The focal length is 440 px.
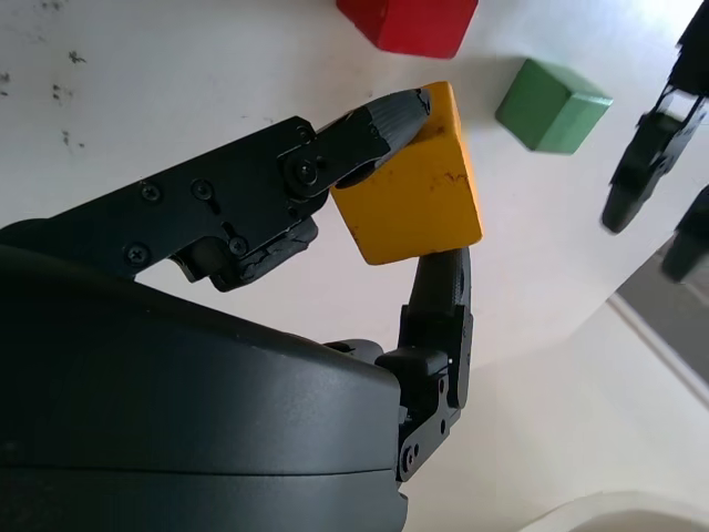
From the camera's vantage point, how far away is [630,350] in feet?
3.147

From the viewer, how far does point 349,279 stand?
0.406 meters

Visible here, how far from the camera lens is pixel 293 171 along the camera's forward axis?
0.300ft

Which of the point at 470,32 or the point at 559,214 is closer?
the point at 470,32

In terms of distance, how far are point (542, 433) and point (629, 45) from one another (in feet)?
2.236

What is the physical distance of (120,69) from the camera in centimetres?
20.6

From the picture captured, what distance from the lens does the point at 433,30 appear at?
199mm

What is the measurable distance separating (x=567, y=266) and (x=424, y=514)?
0.430m

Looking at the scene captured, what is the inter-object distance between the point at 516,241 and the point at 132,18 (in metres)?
0.398

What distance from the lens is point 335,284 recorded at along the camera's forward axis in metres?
0.403

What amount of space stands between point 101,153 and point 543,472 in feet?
2.669

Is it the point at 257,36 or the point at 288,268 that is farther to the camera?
the point at 288,268

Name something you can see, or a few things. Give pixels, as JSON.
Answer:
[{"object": "yellow block", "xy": [412, 187]}]

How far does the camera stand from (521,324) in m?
0.665

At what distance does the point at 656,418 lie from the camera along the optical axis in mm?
875

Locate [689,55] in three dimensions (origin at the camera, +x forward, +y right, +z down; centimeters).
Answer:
(24.0, 18.1, -11.7)

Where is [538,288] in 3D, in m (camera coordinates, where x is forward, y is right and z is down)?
(0.589, 0.237, 0.029)

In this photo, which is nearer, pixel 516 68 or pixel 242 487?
pixel 242 487
